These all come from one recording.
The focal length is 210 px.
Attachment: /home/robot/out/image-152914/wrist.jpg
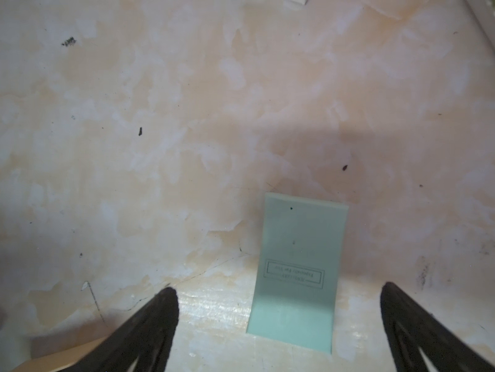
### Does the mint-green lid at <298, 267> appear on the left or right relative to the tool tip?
right

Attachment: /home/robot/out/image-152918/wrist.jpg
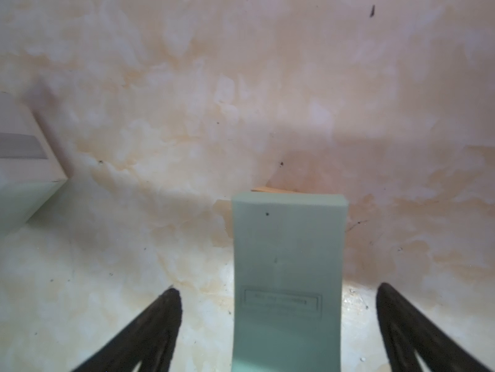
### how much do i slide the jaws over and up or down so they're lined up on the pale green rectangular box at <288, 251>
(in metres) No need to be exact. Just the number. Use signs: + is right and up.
0.00, 0.02

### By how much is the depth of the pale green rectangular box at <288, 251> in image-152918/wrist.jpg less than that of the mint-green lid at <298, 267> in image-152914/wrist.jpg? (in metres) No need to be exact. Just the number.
0.03

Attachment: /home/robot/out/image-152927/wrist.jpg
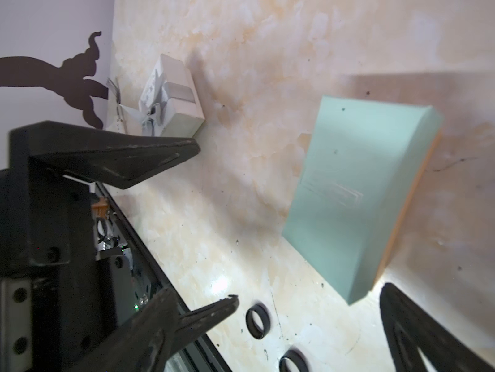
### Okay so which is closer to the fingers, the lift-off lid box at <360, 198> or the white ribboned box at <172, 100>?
lift-off lid box

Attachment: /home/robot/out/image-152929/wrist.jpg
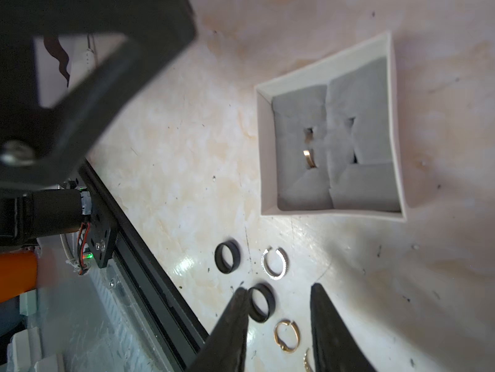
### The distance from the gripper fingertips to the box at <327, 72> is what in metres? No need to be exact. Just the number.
0.11

